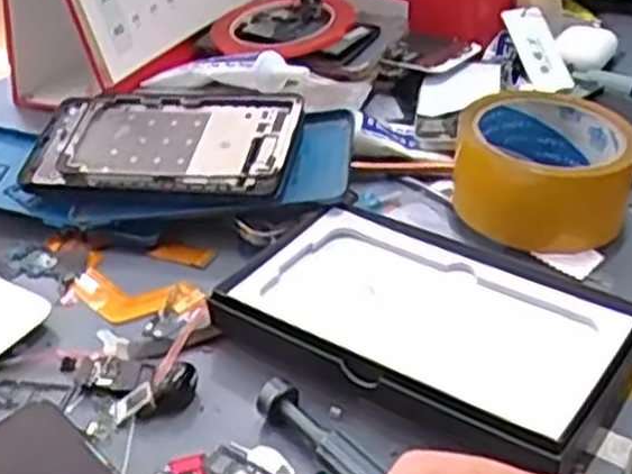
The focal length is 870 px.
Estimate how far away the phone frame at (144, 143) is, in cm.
51.6
